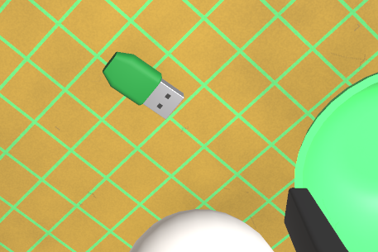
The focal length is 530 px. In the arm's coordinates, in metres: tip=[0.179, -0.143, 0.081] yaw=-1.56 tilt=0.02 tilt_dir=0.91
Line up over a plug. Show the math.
Plug: pixel (141, 83)
Where the gripper would land: (135, 92)
Error right in the image: about 0.002 m
Error up in the image: about 0.003 m
Image right, in the arm's axes = (cos(yaw), sin(yaw)) = (cos(-1.56), sin(-1.56)) = (0.011, -1.000)
Image up, in the arm's axes = (-sin(yaw), cos(yaw)) = (1.000, 0.011)
Move = error right * image right + error up * image up = 0.002 * (0.011, -1.000) + 0.003 * (1.000, 0.011) = (0.003, -0.002) m
New position = tip + move = (0.179, -0.143) + (0.003, -0.002) = (0.182, -0.145) m
Length of the move = sqrt(0.003^2 + (-0.002)^2) = 0.004 m
Lined up before the move (within 0.02 m)? 0.004 < 0.02, so yes
